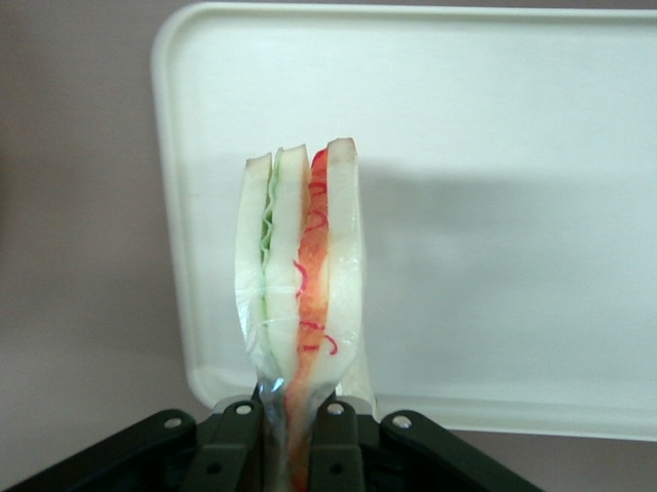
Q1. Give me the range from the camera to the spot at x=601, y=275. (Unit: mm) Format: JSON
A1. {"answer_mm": 249}

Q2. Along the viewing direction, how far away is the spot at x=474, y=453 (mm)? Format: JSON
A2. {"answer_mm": 97}

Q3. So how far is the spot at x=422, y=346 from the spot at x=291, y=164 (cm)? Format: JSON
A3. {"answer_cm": 17.1}

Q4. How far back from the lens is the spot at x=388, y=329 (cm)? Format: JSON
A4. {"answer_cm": 27.2}

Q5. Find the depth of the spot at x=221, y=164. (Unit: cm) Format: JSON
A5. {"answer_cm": 24.0}

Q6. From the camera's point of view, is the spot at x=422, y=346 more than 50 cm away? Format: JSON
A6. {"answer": false}

